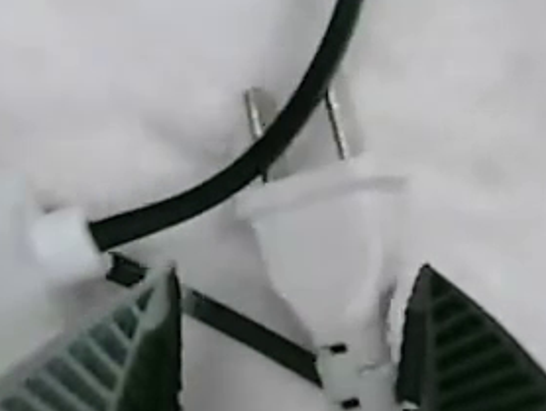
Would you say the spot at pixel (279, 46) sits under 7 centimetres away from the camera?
no
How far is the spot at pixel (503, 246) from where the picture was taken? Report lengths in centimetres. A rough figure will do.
14
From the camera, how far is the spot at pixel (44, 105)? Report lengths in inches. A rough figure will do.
5
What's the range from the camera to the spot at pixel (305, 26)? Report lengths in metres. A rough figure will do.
0.13
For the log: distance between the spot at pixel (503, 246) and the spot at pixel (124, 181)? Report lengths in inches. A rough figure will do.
2
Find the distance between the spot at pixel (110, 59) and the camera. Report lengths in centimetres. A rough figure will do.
13
